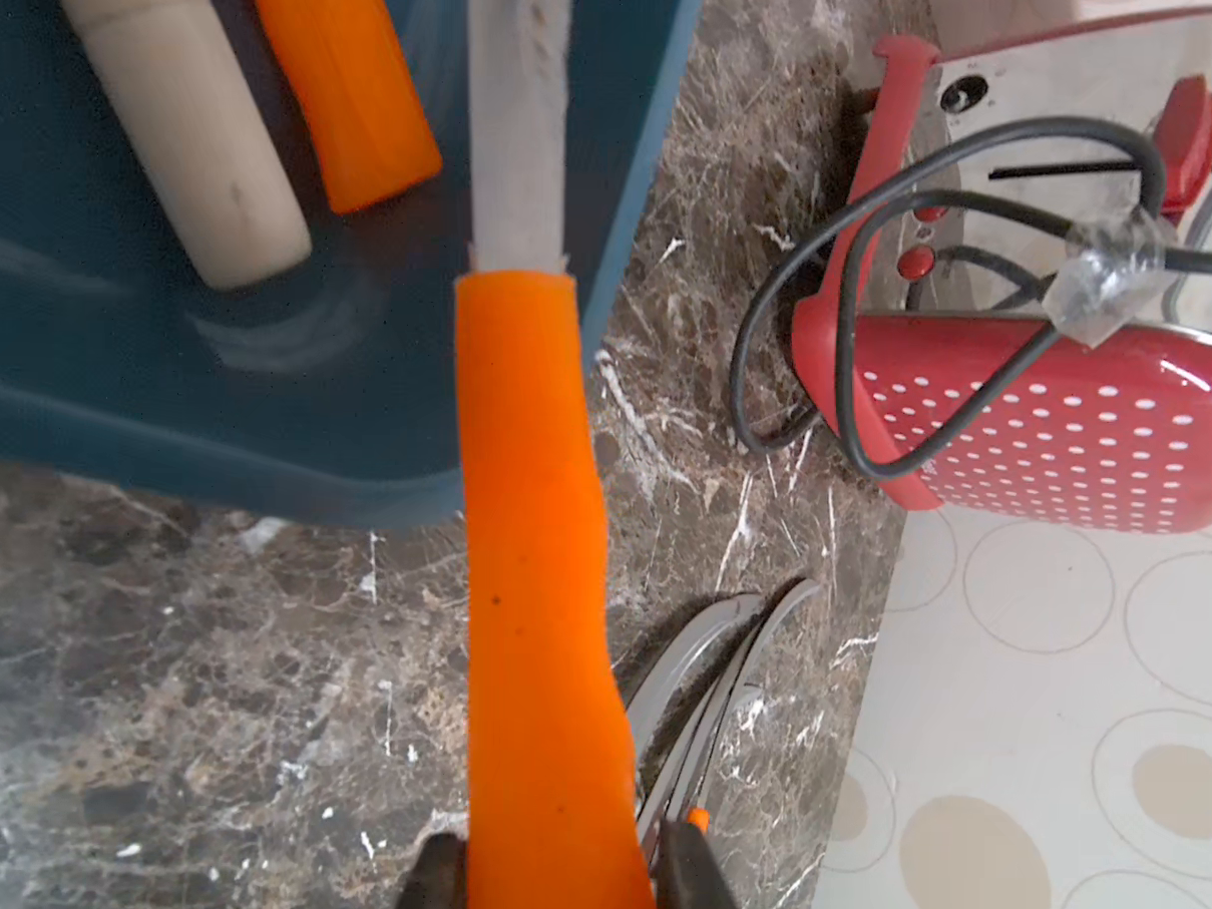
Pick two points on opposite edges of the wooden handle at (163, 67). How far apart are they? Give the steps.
Actual size ~ 2.3 cm
Endpoints: (107, 95), (226, 37)
Apparent size = sqrt((226 - 107)**2 + (95 - 37)**2) = 132 px
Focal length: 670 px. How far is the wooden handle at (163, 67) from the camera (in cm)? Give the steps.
Distance = focal length * actual size / apparent size = 670 * 2.3 / 132 = 11.7 cm
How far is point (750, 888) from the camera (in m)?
0.441
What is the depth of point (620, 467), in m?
0.272
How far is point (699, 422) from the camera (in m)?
0.310
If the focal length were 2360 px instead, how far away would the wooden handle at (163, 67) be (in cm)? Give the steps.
Distance = focal length * actual size / apparent size = 2360 * 2.3 / 132 = 41.1 cm
